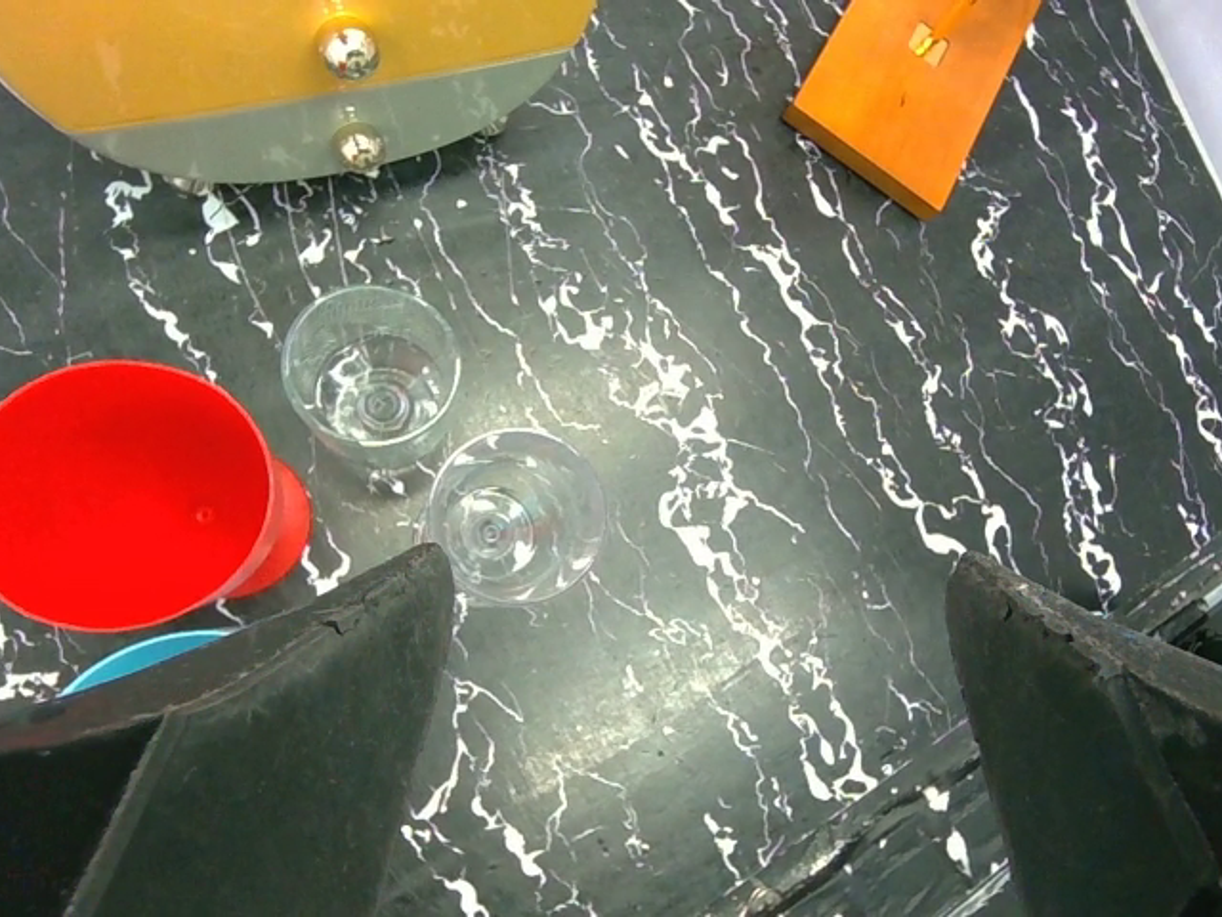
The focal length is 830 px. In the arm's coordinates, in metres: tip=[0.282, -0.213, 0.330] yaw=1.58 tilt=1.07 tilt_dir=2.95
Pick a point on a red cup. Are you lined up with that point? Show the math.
Red cup: pixel (105, 495)
Where the gripper would land if it went straight down: (507, 587)
Error right in the image ~ -0.157 m
Error up in the image ~ 0.031 m
Image right, in the arm's axes = (cos(yaw), sin(yaw)) = (cos(1.58), sin(1.58)) = (-0.009, 1.000)
Image up, in the arm's axes = (-sin(yaw), cos(yaw)) = (-1.000, -0.009)
Move = error right * image right + error up * image up = -0.157 * (-0.009, 1.000) + 0.031 * (-1.000, -0.009) = (-0.030, -0.157) m
New position = tip + move = (0.282, -0.213) + (-0.030, -0.157) = (0.252, -0.370) m
Distance to move = sqrt((-0.030)**2 + (-0.157)**2) = 0.160 m
Lined up (within 0.02 m)? 0.160 >= 0.02, so no
